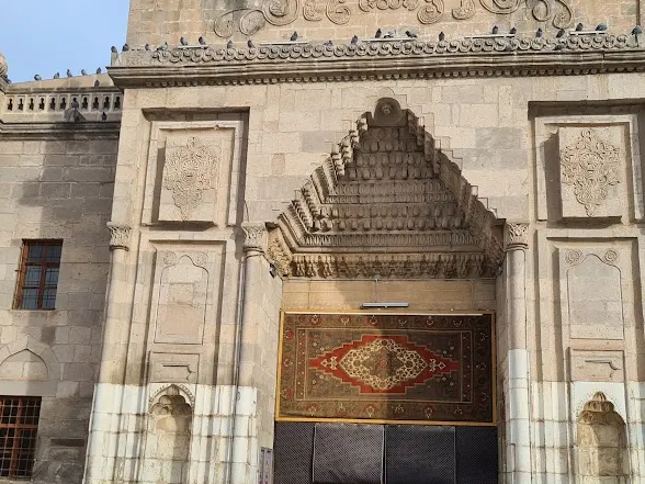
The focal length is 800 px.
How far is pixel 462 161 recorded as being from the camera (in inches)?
471

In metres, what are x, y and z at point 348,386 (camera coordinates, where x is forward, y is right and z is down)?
(13.32, 0.43, 2.42)

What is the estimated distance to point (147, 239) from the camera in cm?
1246

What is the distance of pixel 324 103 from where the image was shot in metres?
12.6

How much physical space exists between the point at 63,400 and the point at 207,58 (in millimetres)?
6165

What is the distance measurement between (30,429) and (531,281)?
28.5 ft

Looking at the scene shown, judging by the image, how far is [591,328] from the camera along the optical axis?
11107 mm

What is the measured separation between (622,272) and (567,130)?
2303 mm

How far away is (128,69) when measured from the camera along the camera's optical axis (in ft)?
42.5

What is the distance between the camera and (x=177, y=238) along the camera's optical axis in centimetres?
1237

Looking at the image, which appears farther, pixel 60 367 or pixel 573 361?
pixel 60 367

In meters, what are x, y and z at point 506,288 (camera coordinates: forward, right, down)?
(11.64, 2.68, 0.67)

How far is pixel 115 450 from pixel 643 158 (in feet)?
28.8

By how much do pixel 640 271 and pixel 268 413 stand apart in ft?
19.7

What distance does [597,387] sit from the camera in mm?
10846

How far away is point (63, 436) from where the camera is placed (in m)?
13.4

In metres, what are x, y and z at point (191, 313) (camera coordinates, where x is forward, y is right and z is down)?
(12.03, -1.96, 1.07)

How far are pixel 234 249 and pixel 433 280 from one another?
3736 mm

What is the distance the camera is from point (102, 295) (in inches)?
548

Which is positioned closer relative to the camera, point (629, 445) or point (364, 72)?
point (629, 445)
